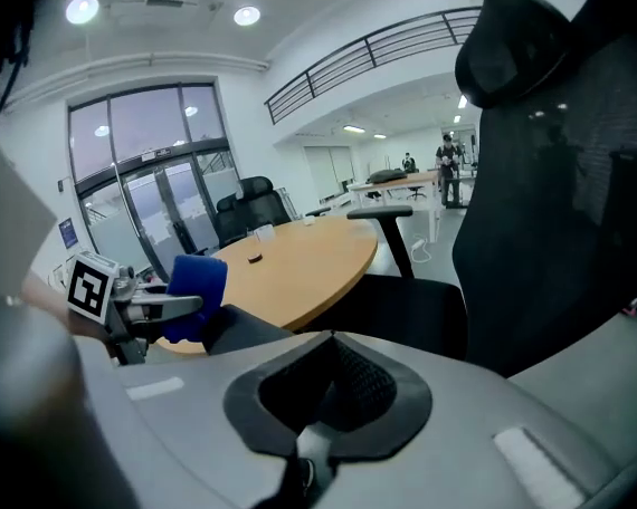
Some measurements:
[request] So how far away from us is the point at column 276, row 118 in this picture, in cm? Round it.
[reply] about 391 centimeters
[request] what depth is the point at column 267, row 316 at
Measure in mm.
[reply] about 338 millimeters
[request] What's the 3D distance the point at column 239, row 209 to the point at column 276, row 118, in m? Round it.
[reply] about 4.44 meters
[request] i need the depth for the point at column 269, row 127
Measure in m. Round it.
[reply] about 4.08 meters
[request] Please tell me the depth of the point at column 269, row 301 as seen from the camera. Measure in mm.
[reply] about 384 millimeters
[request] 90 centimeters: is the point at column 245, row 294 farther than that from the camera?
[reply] nope
